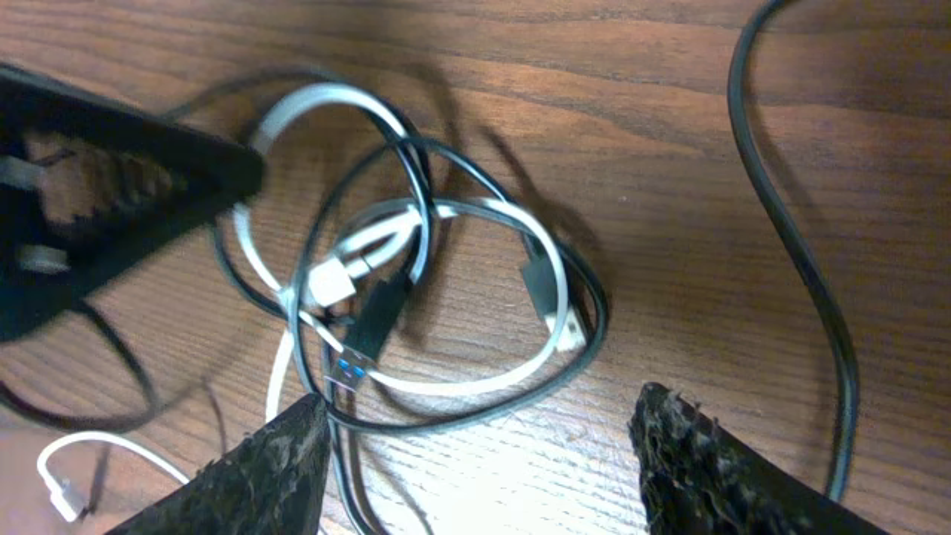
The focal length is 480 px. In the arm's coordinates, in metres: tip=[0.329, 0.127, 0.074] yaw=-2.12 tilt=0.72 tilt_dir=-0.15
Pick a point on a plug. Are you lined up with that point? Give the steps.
Plug: at (367, 333)
Spot straight below the gripper: (547, 412)
Offset right in the image ≈ -0.062 m
Offset up in the image ≈ 0.027 m
Image right, in the arm's axes = (cos(yaw), sin(yaw)) = (cos(-2.12), sin(-2.12)) = (-0.522, -0.853)
Image up, in the arm's axes = (-sin(yaw), cos(yaw)) = (0.853, -0.522)
Move = offset right × image right + offset up × image up = -0.062 × (-0.522, -0.853) + 0.027 × (0.853, -0.522) = (0.055, 0.039) m
New position = tip + move = (0.329, 0.127) + (0.055, 0.039) = (0.384, 0.166) m
Distance to move = √(0.055² + 0.039²) = 0.067 m
Lined up (within 0.02 m)? 0.067 ≥ 0.02, so no
